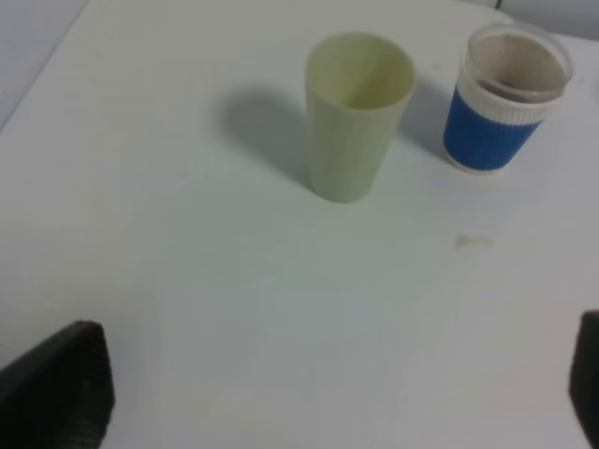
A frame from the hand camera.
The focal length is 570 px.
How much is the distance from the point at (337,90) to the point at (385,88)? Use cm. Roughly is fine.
about 3 cm
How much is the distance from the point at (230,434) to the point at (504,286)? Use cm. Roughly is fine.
about 21 cm
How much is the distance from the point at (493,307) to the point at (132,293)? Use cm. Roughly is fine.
about 24 cm
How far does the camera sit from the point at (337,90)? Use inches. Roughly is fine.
about 15 in
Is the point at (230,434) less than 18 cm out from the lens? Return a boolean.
false
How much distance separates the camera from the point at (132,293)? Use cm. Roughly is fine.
about 37 cm
